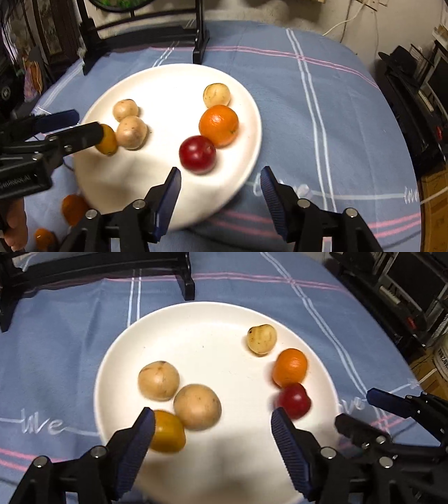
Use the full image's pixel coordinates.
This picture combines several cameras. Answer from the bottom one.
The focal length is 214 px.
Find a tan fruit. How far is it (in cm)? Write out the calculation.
Pixel: (197, 406)
Endpoints: (183, 386), (212, 427)
Span in pixels = √((212 − 183)² + (427 − 386)²) = 50 px
Physical span ≈ 4.4 cm
Distance from the camera = focal length × physical span ÷ span in pixels = 214 × 4.4 ÷ 50 = 18.8 cm
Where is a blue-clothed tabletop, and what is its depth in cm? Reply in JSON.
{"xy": [38, 342], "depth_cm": 21.9}
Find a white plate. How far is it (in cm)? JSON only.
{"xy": [212, 318], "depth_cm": 27.7}
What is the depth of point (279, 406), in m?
0.21
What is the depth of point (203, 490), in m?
0.15
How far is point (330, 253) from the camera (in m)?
1.02
